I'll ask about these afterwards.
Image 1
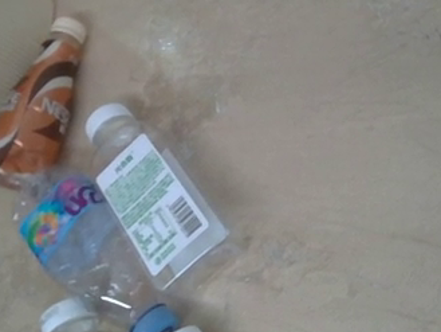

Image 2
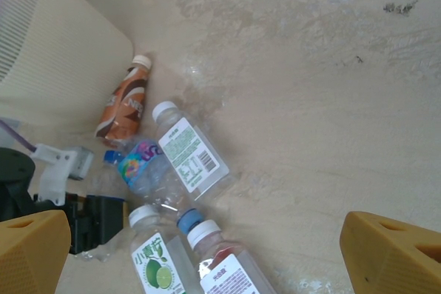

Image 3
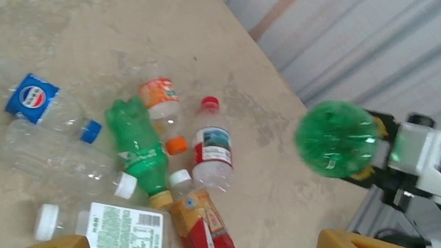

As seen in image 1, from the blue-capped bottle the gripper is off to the right.
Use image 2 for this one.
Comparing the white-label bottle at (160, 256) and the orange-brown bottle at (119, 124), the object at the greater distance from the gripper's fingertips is the orange-brown bottle.
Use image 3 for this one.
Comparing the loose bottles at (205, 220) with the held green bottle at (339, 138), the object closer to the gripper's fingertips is the held green bottle.
